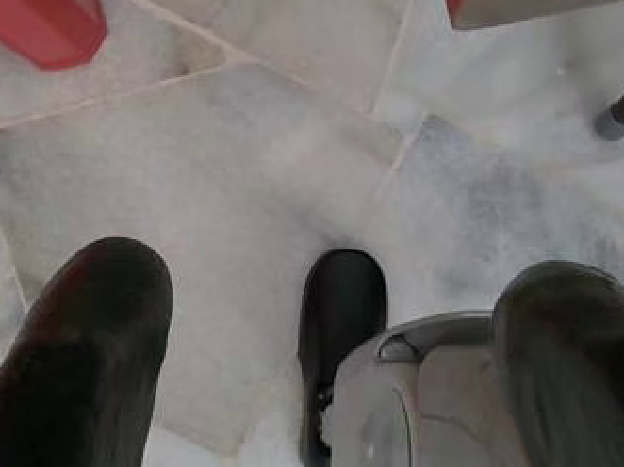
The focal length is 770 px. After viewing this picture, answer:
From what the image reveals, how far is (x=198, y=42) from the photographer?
645 millimetres

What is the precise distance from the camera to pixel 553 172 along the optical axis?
662 mm

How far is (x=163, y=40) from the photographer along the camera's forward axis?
0.644 meters

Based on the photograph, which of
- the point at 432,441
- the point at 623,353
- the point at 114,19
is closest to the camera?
the point at 623,353

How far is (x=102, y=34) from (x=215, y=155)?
0.137 meters

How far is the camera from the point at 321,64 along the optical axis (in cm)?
65.1

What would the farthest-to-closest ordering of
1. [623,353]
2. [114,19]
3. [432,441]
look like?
1. [114,19]
2. [432,441]
3. [623,353]

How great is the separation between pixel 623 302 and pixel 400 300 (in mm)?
569

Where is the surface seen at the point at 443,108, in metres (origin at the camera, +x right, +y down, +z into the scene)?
(0.110, -0.105, 0.656)

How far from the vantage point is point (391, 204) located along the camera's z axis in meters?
0.655

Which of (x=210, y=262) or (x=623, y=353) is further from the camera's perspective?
(x=210, y=262)

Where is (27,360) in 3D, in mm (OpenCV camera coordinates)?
(-26, 12, 69)

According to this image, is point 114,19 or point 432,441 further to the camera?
point 114,19

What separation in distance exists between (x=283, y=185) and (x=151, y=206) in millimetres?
113

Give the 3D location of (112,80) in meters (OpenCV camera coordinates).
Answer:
(-0.168, -0.129, 0.642)

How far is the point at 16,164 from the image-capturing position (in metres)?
0.638

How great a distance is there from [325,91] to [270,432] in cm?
29.2

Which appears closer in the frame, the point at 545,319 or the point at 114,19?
the point at 545,319

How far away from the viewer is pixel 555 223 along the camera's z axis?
66.3 centimetres

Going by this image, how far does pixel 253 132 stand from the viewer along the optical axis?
2.127 ft

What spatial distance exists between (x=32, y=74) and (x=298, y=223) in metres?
0.256

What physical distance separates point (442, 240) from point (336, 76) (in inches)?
6.48

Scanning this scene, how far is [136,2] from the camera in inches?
25.30
